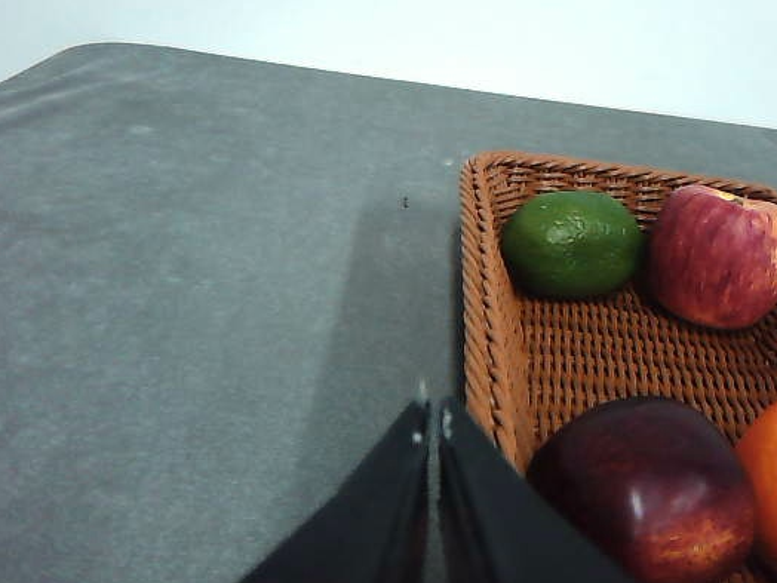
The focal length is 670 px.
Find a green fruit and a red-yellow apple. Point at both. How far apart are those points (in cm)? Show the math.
Green fruit: at (571, 244), depth ≈ 34.0 cm
Red-yellow apple: at (722, 249), depth ≈ 32.8 cm
Offset across the image ≈ 7.1 cm
Depth offset = 34.0 − 32.8 = 1.2 cm
Total distance = √(offset across the image² + depth offset²) = √(7.1² + 1.2²) = 7.2 cm
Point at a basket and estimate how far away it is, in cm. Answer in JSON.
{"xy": [544, 361], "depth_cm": 32.1}
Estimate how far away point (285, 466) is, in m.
0.263
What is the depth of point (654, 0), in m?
0.681
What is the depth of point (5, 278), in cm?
34.1
